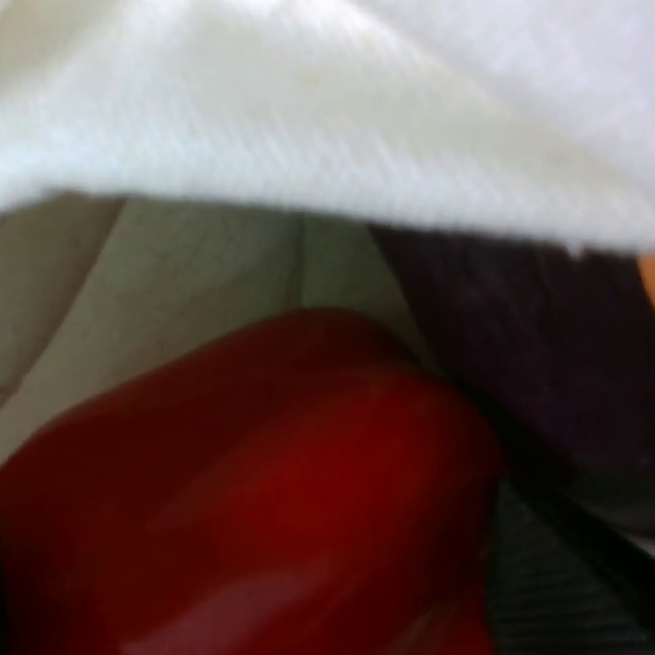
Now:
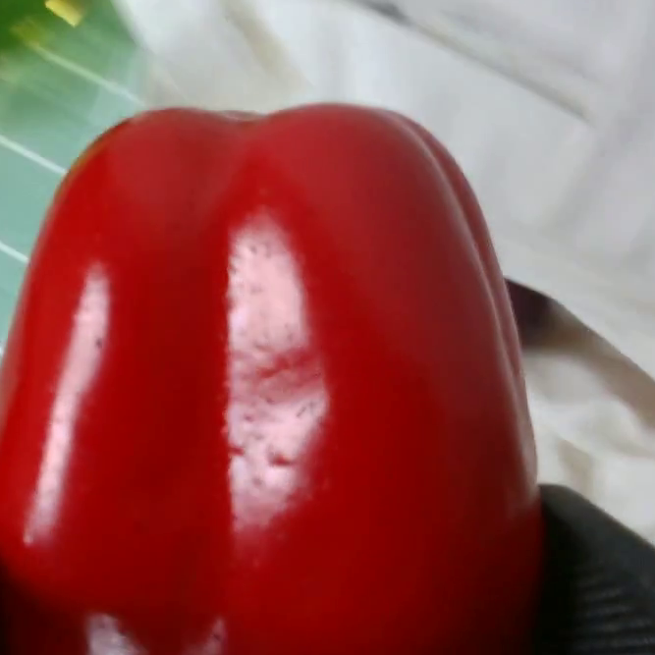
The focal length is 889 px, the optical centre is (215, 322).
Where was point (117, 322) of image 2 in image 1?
moved
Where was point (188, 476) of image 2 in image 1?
moved
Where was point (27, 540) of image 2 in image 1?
moved
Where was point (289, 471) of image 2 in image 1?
moved
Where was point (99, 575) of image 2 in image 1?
moved
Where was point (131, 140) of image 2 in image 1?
moved
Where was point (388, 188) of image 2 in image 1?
moved
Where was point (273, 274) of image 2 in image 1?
moved
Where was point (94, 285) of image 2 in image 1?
moved
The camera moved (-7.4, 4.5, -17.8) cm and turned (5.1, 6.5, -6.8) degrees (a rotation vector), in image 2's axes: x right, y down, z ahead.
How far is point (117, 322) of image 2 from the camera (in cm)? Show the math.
In image 1: it moved, so can't triangulate
Depth by eye ≈ 9.4 cm
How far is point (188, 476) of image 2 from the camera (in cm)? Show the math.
In image 1: it moved, so can't triangulate
Depth by eye ≈ 9.3 cm
